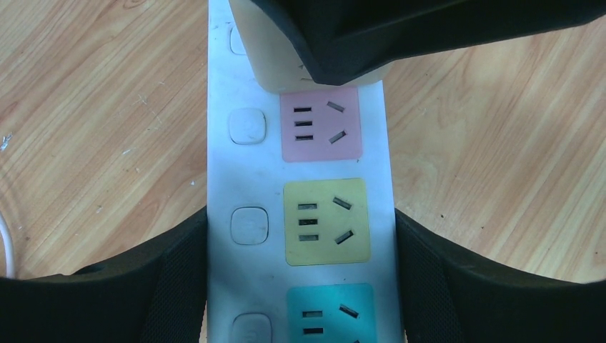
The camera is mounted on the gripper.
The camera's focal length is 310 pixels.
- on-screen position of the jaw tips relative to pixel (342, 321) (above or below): Above.
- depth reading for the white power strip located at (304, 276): 12 centimeters.
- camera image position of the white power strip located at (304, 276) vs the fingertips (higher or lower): Lower.
